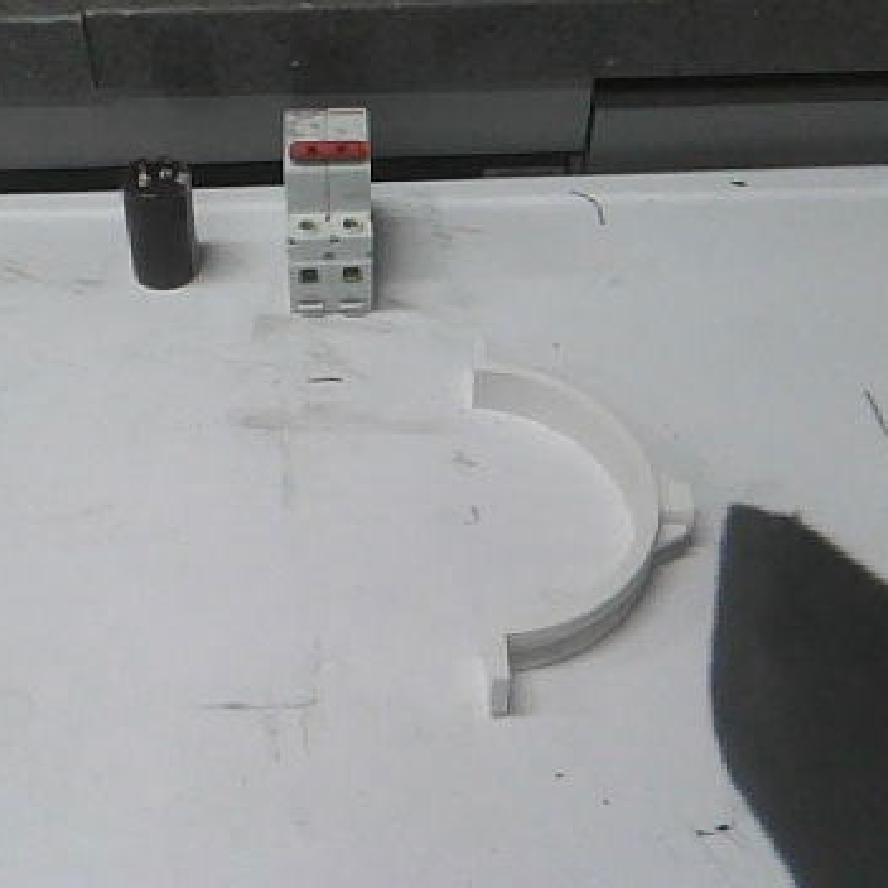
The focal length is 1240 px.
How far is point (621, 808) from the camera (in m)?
0.36
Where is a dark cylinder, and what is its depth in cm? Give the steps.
Pixel: (155, 185)
Endpoints: (154, 158), (165, 289)
Span in the image = √((165 − 154)² + (289 − 158)²) = 131 px
Physical span ≈ 5.7 cm
Distance from the camera = focal length × physical span ÷ span in the image = 1240 × 5.7 ÷ 131 = 54.0 cm
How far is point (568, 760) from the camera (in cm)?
37.0
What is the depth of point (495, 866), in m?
0.35
